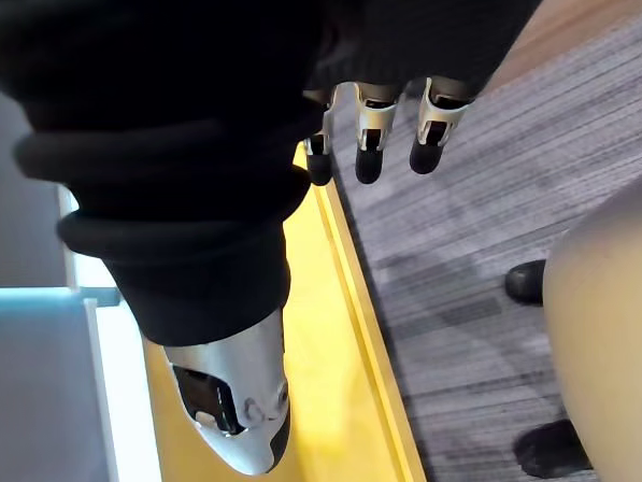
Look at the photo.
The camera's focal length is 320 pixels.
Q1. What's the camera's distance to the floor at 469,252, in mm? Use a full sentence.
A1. By my estimate, the floor at 469,252 is 579 millimeters from the camera.

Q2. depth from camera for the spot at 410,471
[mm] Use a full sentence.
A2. Looking through the camera, the spot at 410,471 is about 414 millimeters away.

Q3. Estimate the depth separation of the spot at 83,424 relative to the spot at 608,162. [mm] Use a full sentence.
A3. Relative to the camera, the spot at 83,424 is deeper than the spot at 608,162 by 261 millimeters.

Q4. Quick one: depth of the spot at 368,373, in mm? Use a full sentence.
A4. The camera's distance to the spot at 368,373 comes out to 453 millimeters.

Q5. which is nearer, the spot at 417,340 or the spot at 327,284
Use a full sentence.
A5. Of the spot at 417,340 and the spot at 327,284, nearest the camera position is the spot at 327,284.

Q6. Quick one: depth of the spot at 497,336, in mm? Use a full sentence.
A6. The spot at 497,336 is at a depth of 543 millimeters.

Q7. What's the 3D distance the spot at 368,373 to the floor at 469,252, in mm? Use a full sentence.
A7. The Euclidean distance from the spot at 368,373 to the floor at 469,252 measures 288 millimeters.

